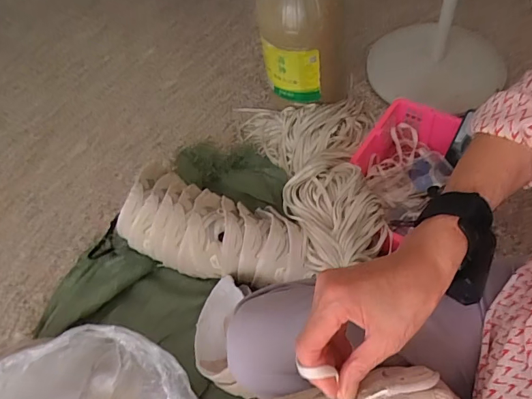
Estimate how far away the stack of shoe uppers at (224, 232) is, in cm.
85.0
